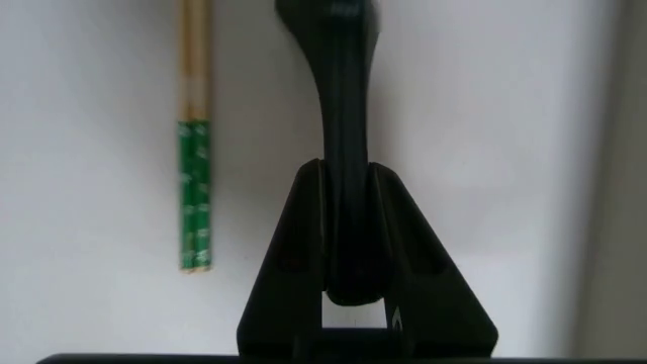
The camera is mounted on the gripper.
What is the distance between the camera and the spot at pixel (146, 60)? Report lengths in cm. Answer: Looks like 15.9 centimeters.
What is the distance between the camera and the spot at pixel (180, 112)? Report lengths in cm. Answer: Looks like 16.0 centimeters.
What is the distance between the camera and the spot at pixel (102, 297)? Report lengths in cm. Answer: Looks like 16.6 centimeters.
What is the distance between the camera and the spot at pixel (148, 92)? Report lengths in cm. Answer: Looks like 16.0 centimeters.
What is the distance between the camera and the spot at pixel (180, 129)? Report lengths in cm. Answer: Looks like 16.0 centimeters.
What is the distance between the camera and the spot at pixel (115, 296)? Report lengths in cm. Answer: Looks like 16.7 centimeters.
